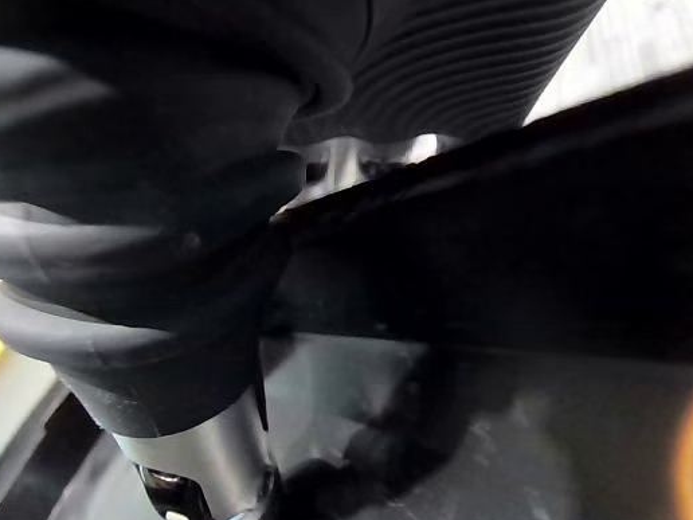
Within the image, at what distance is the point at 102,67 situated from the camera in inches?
1.56

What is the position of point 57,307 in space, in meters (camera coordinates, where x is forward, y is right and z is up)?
(0.055, -0.041, -0.007)

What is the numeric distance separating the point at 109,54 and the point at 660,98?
0.272 ft

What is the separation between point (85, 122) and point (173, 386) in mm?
47

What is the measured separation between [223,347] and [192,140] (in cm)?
3.8

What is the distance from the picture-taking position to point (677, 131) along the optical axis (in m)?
0.075

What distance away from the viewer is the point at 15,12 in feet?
0.122

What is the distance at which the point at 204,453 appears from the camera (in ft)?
0.277

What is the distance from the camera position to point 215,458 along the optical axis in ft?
0.283

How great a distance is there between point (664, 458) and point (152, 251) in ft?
0.531

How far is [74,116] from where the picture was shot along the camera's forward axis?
0.041 m

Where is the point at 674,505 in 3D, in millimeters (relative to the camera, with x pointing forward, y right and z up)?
(121, 97, -73)

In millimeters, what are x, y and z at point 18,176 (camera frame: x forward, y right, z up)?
(44, -37, 9)

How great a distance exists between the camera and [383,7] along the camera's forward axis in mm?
66

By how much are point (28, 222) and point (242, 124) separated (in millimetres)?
29

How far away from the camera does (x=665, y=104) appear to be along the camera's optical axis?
0.243 ft

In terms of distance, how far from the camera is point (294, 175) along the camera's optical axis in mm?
63

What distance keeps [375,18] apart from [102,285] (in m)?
0.055
